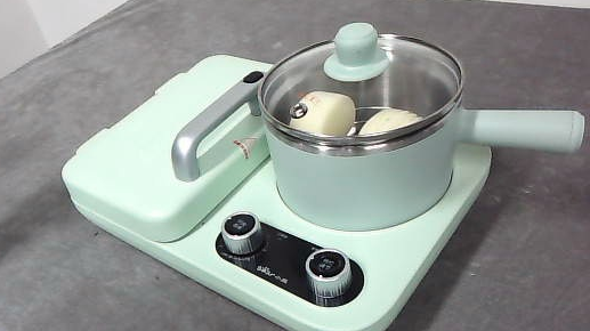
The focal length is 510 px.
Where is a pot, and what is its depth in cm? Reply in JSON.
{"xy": [347, 180], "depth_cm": 38.4}
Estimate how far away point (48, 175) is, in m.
0.672
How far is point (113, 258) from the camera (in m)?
0.537
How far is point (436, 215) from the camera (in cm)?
41.6
